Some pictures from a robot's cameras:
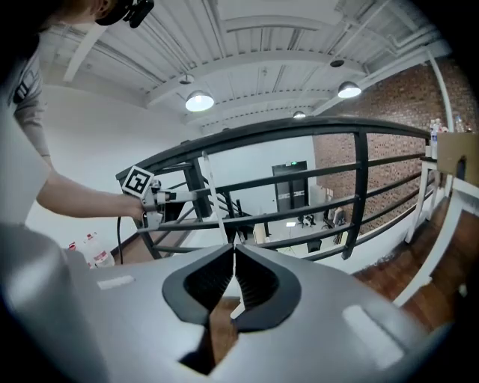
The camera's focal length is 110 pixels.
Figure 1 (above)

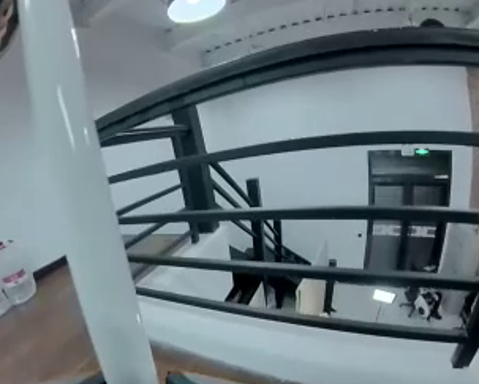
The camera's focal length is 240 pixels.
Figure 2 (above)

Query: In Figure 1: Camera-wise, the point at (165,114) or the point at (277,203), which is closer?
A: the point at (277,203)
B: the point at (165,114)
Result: B
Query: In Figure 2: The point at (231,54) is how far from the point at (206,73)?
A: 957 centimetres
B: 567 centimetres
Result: B
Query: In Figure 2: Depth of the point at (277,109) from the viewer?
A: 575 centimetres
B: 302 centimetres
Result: A
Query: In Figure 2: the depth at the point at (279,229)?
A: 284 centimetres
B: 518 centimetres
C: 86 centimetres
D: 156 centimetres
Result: B
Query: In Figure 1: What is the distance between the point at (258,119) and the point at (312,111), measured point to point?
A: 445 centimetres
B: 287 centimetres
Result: B
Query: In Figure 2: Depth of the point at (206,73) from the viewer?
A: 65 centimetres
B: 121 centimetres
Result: A
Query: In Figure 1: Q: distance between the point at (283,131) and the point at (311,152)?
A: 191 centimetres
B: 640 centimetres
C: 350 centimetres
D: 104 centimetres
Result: B
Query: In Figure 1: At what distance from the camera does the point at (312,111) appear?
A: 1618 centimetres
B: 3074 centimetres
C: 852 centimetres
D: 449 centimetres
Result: D
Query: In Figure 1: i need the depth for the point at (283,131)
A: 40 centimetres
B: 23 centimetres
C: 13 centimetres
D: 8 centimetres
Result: A
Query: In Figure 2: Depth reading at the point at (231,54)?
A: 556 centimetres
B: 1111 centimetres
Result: A
